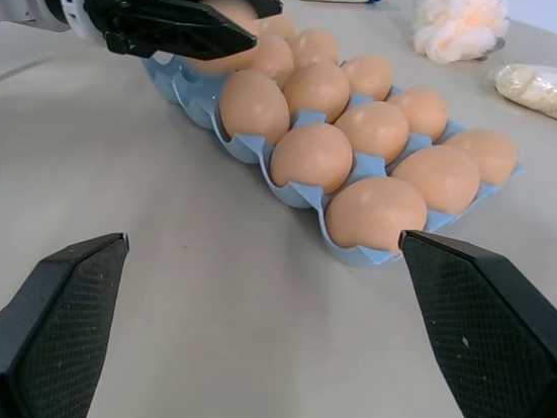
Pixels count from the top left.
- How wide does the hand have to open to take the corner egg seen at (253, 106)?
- 4.2 centimetres
